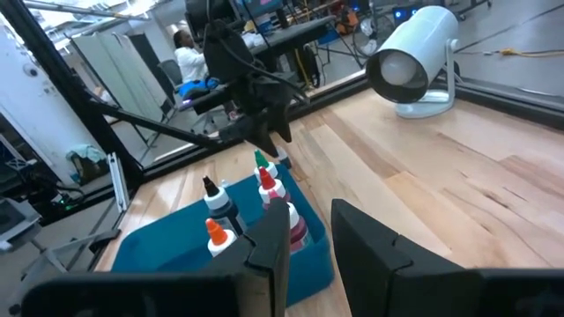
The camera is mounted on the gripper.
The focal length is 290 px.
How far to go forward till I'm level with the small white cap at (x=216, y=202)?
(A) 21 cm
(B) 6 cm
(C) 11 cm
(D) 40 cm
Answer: A
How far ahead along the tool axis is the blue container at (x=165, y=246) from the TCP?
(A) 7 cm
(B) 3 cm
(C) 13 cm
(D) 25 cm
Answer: D
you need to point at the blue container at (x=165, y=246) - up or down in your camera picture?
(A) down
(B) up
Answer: A
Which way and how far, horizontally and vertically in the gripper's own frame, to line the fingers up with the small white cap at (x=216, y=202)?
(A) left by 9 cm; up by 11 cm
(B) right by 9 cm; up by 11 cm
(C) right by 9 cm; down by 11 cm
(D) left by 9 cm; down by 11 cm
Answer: D
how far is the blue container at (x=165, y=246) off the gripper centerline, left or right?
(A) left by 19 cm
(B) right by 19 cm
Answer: A
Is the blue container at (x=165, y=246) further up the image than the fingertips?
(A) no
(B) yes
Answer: A
